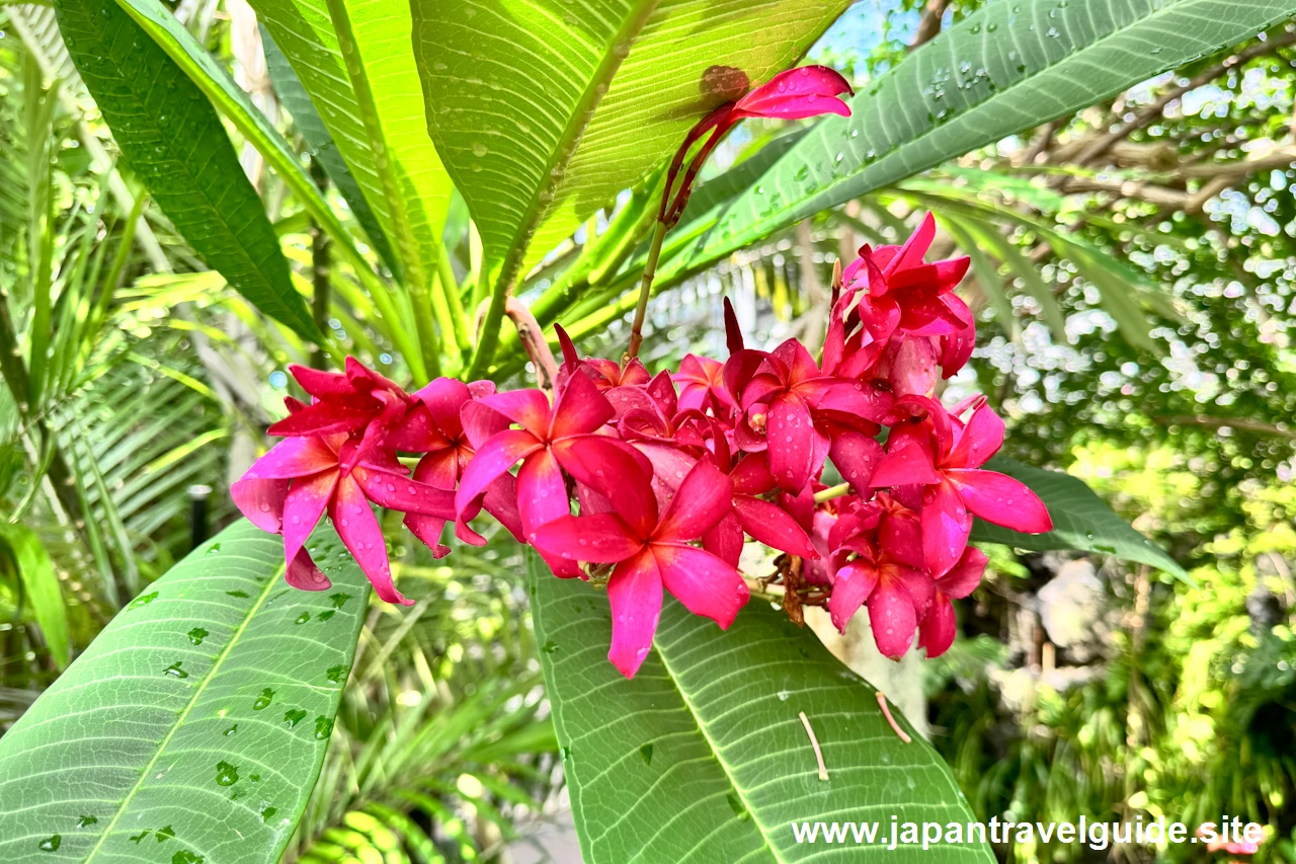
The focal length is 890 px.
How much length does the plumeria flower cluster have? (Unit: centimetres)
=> Roughly 28.7 centimetres
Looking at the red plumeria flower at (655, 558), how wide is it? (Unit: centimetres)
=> Roughly 6.3 centimetres
